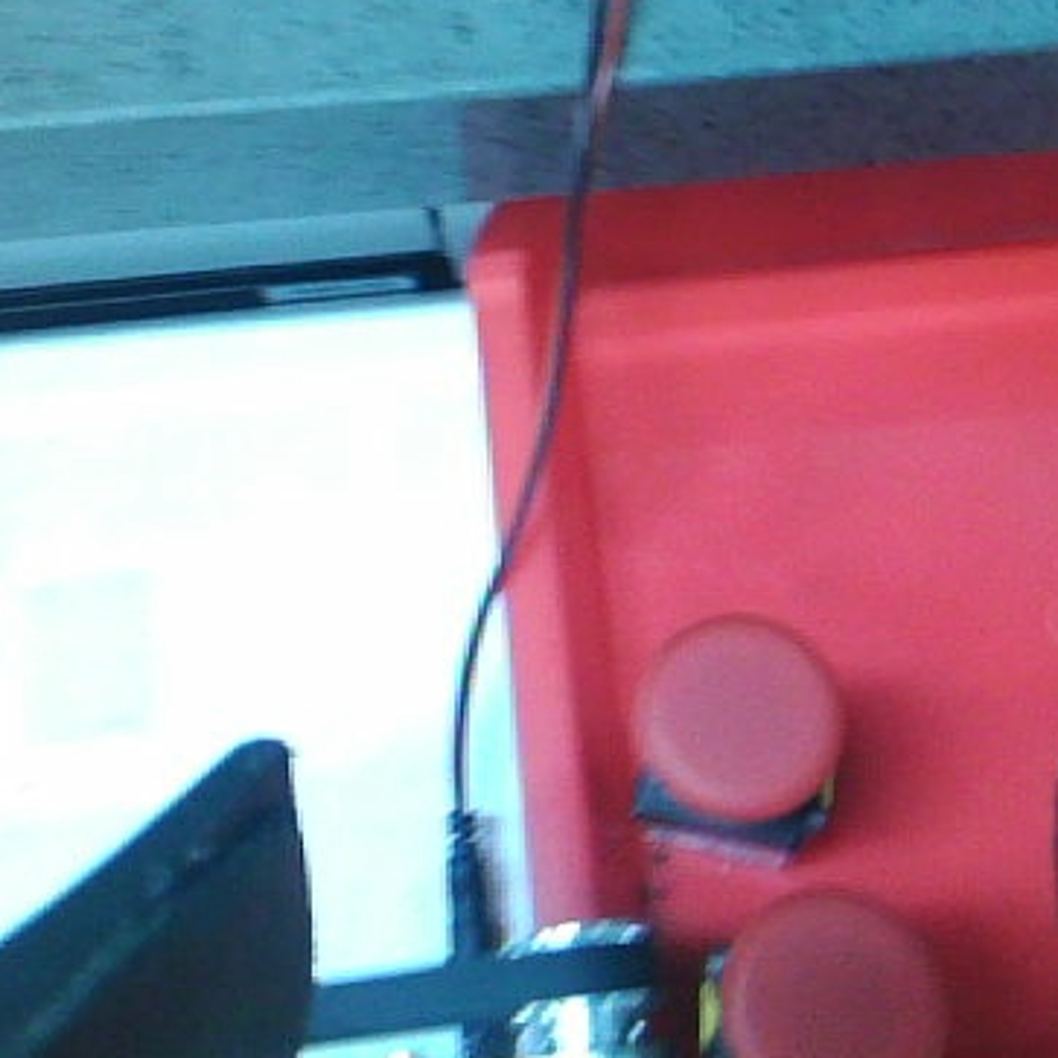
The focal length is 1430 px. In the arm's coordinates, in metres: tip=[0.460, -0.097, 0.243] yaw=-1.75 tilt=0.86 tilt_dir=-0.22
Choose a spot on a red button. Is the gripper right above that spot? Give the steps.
Red button: at (738, 706)
Spot straight below the gripper: (667, 1042)
Gap right in the picture ≈ 0.014 m
Gap up in the picture ≈ 0.054 m
Picture right, in the arm's axes = (cos(yaw), sin(yaw)) = (cos(-1.75), sin(-1.75)) = (-0.178, -0.984)
Picture up, in the arm's axes = (-sin(yaw), cos(yaw)) = (0.984, -0.178)
Move = gap right * picture right + gap up * picture up = 0.014 * (-0.178, -0.984) + 0.054 * (0.984, -0.178) = (0.051, -0.023) m
Goal = tip + move = (0.460, -0.097) + (0.051, -0.023) = (0.511, -0.120) m
Length of the move = sqrt(0.051^2 + (-0.023)^2) = 0.056 m
Lined up (within 0.02 m)? 0.056 >= 0.02, so no
